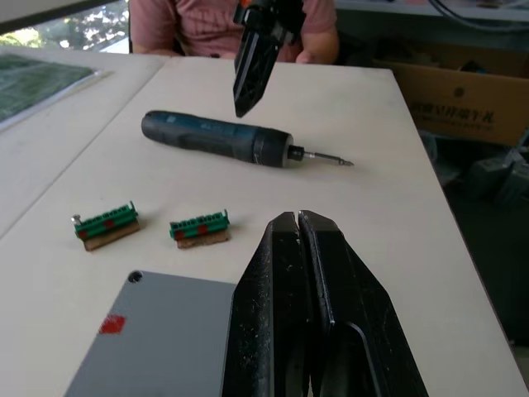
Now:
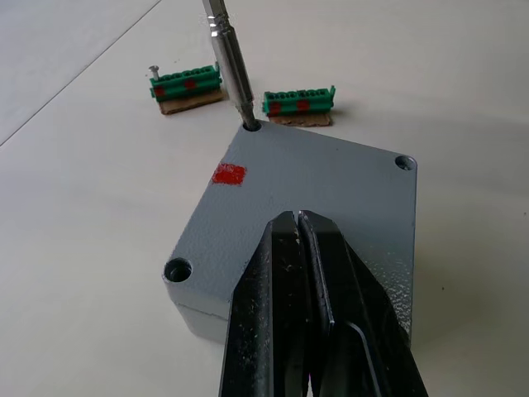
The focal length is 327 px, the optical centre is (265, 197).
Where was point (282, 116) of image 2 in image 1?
[186, 238]
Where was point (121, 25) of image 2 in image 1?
[57, 168]
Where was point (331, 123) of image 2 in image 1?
[229, 238]
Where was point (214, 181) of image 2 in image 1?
[100, 332]
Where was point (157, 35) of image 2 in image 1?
[87, 175]
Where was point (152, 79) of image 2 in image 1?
[76, 225]
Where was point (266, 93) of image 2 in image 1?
[171, 224]
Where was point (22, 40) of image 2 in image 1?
out of view
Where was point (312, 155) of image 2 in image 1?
[178, 295]
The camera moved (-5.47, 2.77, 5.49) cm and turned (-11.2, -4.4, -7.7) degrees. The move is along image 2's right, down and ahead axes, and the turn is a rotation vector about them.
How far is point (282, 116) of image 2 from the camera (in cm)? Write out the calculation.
In image 1: (186, 238)
Lens distortion: small
Corrected for the turn = (186, 238) rotated by (11.2, 4.4, 7.7) degrees = (212, 165)
Disparity in x = 212 - 282 = -70 px
Pixels from centre = 212 - 265 = -53 px
Depth = (focal length * move right - pixels from centre * move ahead) / disparity = (327 * (-5.47) - (-53) * 5.49) / (-70) = (-1788.69 - (-290.97)) / (-70) = -1497.72 / (-70) = 21.4 cm
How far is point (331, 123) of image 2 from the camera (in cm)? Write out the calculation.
In image 1: (229, 238)
Lens distortion: small
Corrected for the turn = (229, 238) rotated by (11.2, 4.4, 7.7) degrees = (254, 170)
Disparity in x = 254 - 331 = -77 px
Pixels from centre = 254 - 265 = -11 px
Depth = (focal length * move right - pixels from centre * move ahead) / disparity = (327 * (-5.47) - (-11) * 5.49) / (-77) = (-1788.69 - (-60.39)) / (-77) = -1728.3 / (-77) = 22.4 cm
